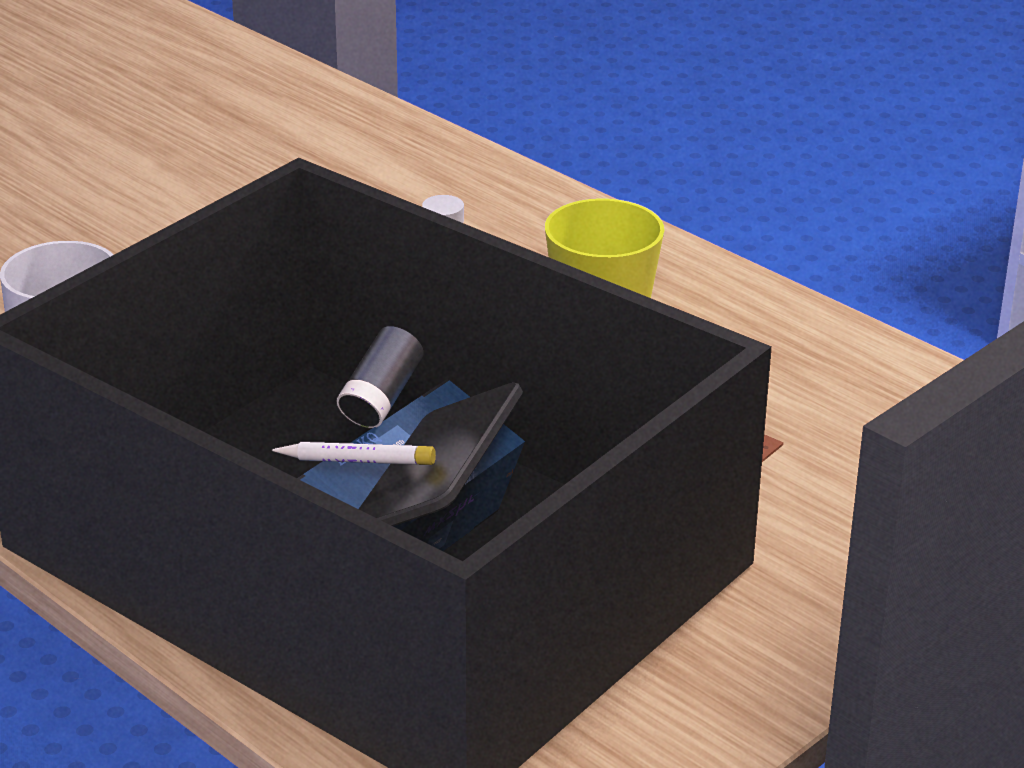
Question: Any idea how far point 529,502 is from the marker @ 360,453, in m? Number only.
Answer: 0.20

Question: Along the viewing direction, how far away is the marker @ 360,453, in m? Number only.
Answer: 1.38

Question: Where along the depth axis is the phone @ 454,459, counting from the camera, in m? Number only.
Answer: 1.36

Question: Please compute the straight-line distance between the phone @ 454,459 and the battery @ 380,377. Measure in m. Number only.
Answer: 0.11

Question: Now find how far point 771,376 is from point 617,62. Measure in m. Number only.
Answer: 2.00

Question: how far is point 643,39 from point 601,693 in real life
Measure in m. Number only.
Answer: 2.44

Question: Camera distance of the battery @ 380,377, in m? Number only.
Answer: 1.45

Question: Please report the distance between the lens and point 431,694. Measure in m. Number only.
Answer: 1.27

